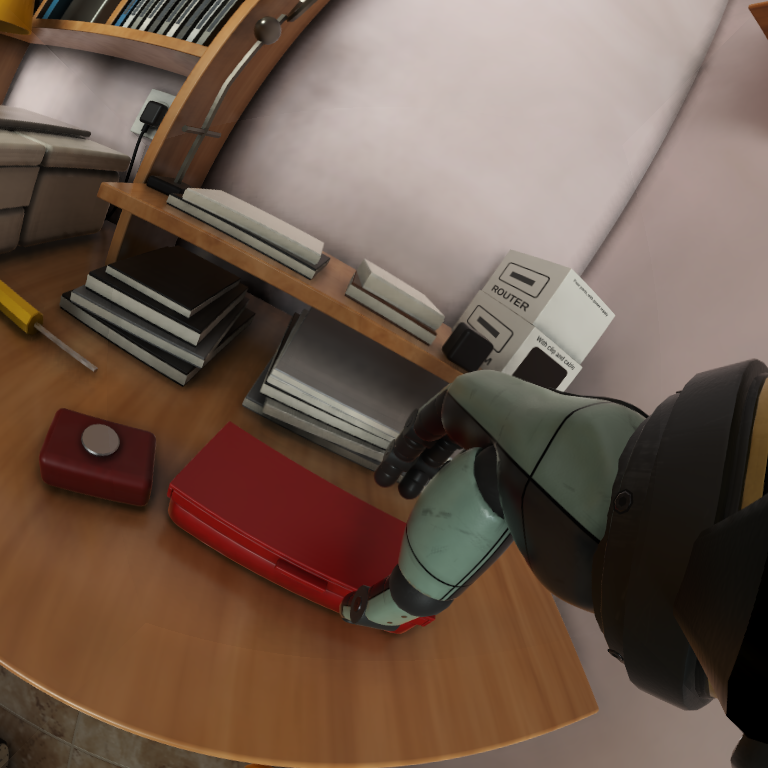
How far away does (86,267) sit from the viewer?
0.303 metres

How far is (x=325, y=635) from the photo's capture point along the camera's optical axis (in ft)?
0.545

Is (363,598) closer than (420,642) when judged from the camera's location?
Yes

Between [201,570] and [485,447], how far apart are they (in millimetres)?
167

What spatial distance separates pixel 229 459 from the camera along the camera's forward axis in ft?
0.645

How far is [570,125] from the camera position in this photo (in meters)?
0.445

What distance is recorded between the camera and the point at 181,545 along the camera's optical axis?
0.162 meters

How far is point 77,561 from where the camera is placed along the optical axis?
112mm

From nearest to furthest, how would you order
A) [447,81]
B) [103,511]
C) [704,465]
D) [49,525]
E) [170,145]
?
[704,465] → [49,525] → [103,511] → [170,145] → [447,81]

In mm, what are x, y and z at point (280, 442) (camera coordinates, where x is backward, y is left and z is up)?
(-293, 89, -50)

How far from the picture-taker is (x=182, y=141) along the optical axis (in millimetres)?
309

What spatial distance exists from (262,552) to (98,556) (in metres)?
0.091

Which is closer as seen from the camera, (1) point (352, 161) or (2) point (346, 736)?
(2) point (346, 736)

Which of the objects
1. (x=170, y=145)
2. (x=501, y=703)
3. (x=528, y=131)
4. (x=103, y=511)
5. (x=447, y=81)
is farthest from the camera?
(x=528, y=131)

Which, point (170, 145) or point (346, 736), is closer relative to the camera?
point (346, 736)

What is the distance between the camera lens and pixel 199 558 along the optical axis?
0.535 ft

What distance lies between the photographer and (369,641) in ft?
0.579

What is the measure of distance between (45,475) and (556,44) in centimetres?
85.4

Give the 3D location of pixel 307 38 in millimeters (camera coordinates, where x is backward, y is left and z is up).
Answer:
(-354, 120, 542)

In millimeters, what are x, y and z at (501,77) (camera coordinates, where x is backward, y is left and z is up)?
(-405, -195, 507)

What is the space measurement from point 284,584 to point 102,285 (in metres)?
0.287

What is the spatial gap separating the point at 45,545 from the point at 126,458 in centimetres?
7.0

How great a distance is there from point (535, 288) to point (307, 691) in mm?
451
